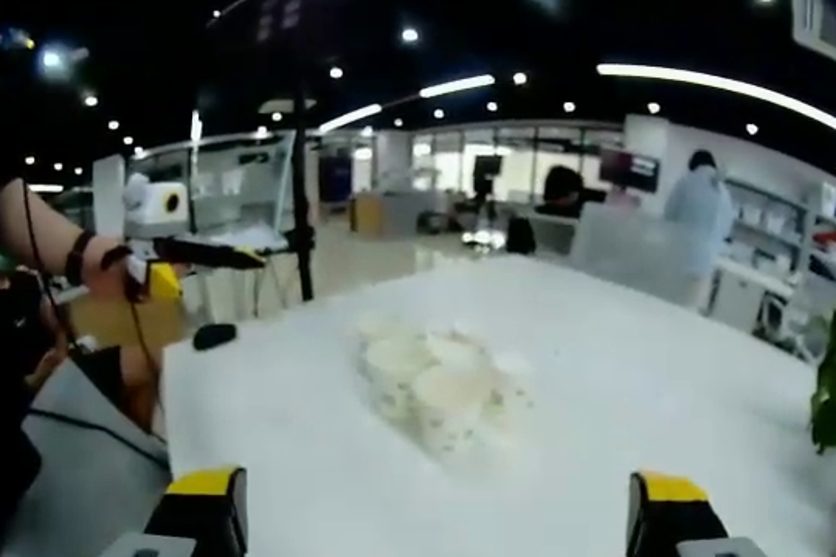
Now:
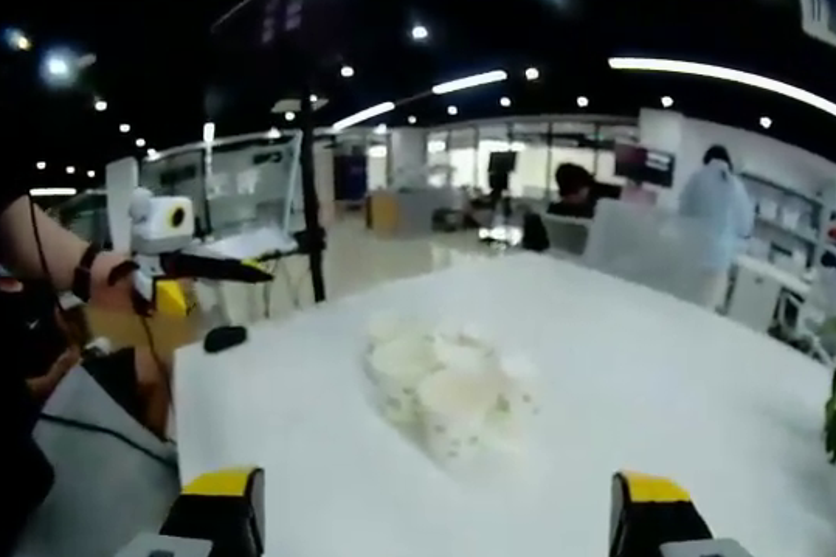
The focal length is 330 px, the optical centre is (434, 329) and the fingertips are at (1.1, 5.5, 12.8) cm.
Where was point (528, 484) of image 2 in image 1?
[523, 478]
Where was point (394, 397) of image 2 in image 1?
[389, 394]
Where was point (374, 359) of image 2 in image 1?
[368, 355]
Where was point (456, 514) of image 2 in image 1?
[454, 507]
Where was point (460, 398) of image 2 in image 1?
[455, 393]
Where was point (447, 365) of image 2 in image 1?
[441, 361]
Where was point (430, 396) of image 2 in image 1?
[425, 391]
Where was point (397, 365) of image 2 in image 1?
[392, 361]
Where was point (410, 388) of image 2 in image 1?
[405, 384]
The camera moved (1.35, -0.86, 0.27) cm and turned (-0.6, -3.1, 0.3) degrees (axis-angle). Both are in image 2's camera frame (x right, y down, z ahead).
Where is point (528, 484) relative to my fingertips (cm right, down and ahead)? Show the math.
In image 1: (523, 478)
Lens distortion: too large to triangulate
Estimated depth ≈ 30.3 cm
Right of the camera ≈ 9.6 cm
Down from the camera ≈ 16.0 cm
Offset = (right, down, depth) - fingertips = (9.6, 16.0, 30.3) - (1.1, 5.5, 12.8) = (8.5, 10.5, 17.5) cm
Is that point where the fingertips would close? no
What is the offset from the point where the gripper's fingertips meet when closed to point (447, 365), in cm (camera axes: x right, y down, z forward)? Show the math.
In image 1: (441, 361)
Lens distortion: small
Corrected for the turn = (441, 361) rotated by (0.6, 3.1, -0.3) degrees = (459, 358)
Parallax in x = 459 - 447 = 12 px
Pixels from centre = 459 - 434 = 25 px
Depth = (focal length * move right - pixels from centre * move ahead) / parallax = (330 * 1.35 - 25 * 0.27) / 12 = (445.5 - 6.75) / 12 = 438.75 / 12 = 36.6 cm
Right of the camera = (x - centre x) * depth / focal length = (447 - 434) * 36.6 / 330 = 1.4 cm
Down from the camera = (y - centre y) * depth / focal length = (365 - 329) * 36.6 / 330 = 4.0 cm
Offset = (right, down, depth) - fingertips = (1.4, 4.0, 36.6) - (1.1, 5.5, 12.8) = (0.3, -1.5, 23.8) cm
Is that point where the fingertips would close? no
